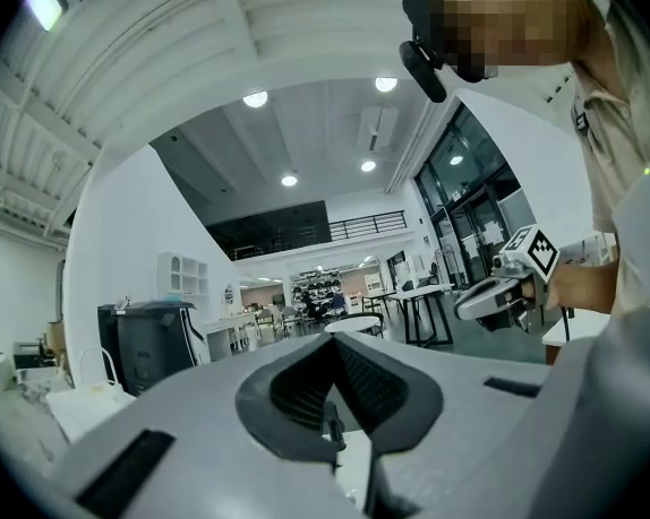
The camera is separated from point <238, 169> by 587.1 centimetres.
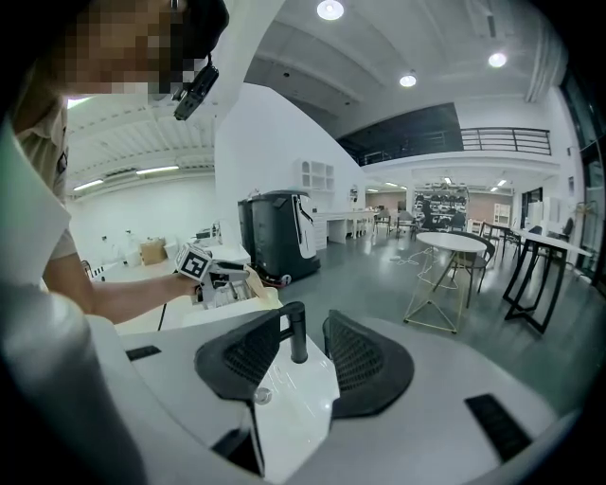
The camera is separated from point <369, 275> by 176.6 centimetres.
